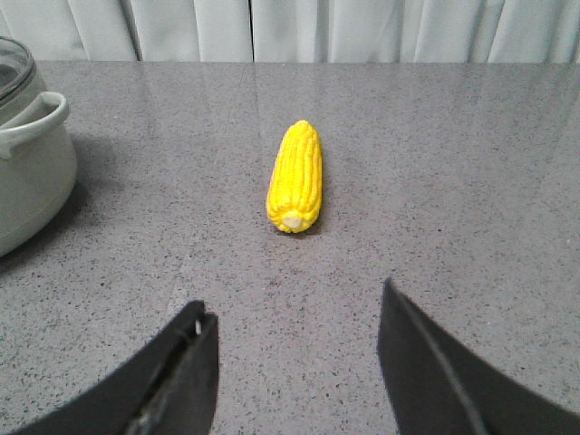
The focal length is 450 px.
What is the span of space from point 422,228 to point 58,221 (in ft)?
1.170

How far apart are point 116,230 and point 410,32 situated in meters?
0.547

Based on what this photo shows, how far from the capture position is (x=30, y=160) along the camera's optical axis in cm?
37.5

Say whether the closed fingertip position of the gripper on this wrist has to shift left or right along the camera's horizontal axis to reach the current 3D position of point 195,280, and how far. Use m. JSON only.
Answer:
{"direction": "left", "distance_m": 0.082}

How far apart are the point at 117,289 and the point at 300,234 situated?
0.552 feet

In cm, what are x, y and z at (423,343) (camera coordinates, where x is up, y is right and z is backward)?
(-2.6, 2.6, -8.6)

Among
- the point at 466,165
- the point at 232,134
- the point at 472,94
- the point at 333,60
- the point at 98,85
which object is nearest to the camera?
the point at 466,165

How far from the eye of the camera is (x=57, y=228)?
437 mm

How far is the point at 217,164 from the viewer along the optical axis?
1.708 ft

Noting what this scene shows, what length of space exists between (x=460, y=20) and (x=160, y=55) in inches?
19.23

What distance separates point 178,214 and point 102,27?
0.451 meters

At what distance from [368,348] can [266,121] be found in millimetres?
356

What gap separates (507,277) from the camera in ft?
1.245

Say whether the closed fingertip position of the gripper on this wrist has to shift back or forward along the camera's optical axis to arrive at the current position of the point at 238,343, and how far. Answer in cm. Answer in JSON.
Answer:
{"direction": "forward", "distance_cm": 21.8}

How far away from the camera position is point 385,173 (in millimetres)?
501

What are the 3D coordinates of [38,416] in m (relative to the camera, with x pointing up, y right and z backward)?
(-0.137, -0.163, -0.295)

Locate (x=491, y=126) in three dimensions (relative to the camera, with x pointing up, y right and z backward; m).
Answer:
(0.103, 0.262, -0.577)

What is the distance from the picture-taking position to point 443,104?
24.62 inches

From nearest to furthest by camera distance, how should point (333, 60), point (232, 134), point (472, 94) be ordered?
point (232, 134), point (472, 94), point (333, 60)

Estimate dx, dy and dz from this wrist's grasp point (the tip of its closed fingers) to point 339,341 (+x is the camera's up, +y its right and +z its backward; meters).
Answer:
(-0.068, 0.036, -0.217)

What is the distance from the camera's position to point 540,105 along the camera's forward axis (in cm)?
61.8

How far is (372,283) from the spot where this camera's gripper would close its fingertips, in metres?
0.271

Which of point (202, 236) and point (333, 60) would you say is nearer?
point (202, 236)

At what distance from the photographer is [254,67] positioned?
738 millimetres

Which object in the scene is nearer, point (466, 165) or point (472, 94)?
point (466, 165)

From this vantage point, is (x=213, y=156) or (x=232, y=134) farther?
(x=232, y=134)

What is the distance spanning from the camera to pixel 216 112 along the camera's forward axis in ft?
2.026
